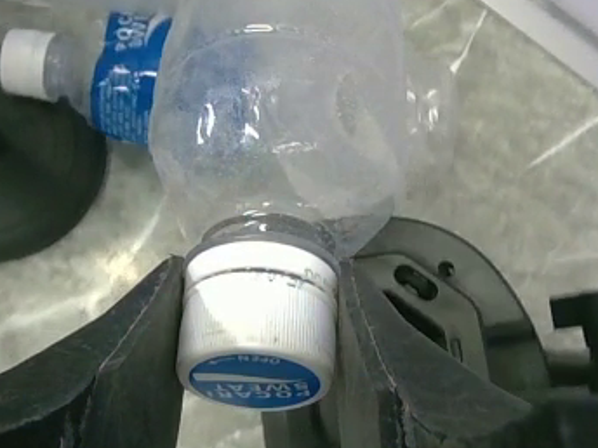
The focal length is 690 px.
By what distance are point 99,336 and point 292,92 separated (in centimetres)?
7.0

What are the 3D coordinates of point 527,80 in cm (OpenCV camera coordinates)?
(13.0, -8.2, 38.6)

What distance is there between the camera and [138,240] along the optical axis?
34.1 centimetres

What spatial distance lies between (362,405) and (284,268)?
0.136 feet

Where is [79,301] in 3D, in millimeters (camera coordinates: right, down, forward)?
(-107, 37, 332)

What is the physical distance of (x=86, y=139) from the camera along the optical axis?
335 mm

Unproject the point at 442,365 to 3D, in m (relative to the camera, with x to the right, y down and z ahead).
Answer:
(0.018, 0.018, 0.089)

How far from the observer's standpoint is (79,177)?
331mm

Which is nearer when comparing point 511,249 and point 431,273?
point 431,273

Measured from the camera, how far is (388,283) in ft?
0.550

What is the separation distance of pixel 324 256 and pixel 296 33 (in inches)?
2.10

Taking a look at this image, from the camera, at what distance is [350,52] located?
156mm

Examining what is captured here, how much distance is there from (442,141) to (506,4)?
98 mm

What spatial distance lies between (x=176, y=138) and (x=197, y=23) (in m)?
0.030

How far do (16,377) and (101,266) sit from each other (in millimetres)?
260

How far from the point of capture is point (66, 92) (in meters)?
0.335

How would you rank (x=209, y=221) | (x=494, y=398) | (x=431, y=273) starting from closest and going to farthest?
(x=494, y=398), (x=209, y=221), (x=431, y=273)

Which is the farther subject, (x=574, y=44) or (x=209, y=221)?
(x=574, y=44)

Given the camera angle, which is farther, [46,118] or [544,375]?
[46,118]

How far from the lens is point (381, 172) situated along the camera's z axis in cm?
15.6

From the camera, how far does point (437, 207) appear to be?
36.5cm

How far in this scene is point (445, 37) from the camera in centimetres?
38.5

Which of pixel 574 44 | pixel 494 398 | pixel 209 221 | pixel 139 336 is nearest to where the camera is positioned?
pixel 494 398
